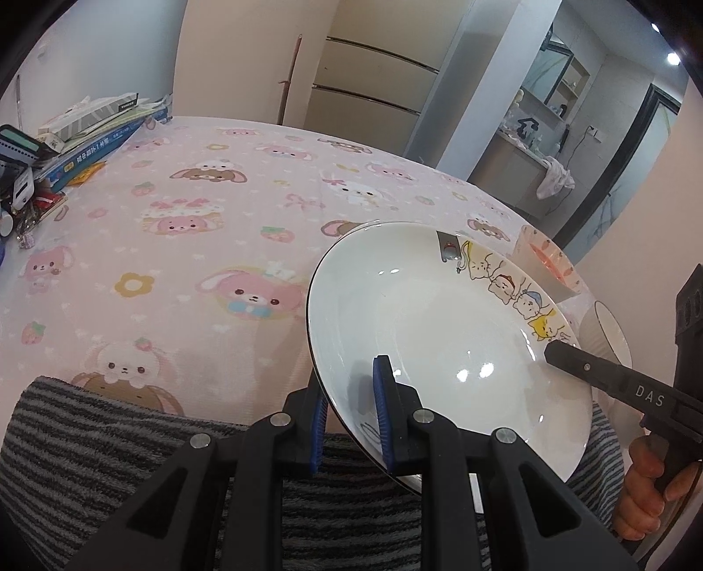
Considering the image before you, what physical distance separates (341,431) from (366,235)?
12.6 cm

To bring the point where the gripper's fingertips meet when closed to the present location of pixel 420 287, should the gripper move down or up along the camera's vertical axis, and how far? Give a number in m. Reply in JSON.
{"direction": "up", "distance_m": 0.041}

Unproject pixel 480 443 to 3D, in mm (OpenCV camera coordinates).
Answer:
(40, 46, 67)

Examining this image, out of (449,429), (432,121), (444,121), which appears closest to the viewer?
(449,429)

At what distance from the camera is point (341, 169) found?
36.2cm

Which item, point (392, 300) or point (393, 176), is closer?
point (392, 300)

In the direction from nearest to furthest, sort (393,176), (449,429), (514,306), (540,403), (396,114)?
(449,429) < (540,403) < (514,306) < (393,176) < (396,114)

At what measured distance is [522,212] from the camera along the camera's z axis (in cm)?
185.7

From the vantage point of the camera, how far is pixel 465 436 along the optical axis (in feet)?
0.233

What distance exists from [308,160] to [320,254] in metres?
0.199

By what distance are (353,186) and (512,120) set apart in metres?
2.003

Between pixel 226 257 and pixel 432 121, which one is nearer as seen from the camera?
pixel 226 257

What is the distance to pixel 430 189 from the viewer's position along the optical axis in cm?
41.6

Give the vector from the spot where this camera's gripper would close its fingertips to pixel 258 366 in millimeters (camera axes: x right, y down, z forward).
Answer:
(-58, 9, 29)

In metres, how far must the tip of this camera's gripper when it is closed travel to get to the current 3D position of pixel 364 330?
0.027

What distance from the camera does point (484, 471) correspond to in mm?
60

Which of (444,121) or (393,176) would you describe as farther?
(444,121)

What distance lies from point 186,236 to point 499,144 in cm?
172.4

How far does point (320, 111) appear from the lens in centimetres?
101.4

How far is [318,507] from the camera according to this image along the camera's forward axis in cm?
9.1

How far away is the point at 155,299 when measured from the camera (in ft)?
0.525

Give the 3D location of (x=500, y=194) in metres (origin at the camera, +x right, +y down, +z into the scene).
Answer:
(1.005, -0.685, 1.524)

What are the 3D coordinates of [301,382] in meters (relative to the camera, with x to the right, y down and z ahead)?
(-0.031, 0.054, 0.162)

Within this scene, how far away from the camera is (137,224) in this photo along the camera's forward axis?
193 mm

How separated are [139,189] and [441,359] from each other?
0.349 meters

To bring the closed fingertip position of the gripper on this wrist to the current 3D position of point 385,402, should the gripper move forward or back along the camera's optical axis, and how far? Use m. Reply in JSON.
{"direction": "back", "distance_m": 0.043}

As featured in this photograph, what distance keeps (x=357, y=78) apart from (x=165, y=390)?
1.282 m
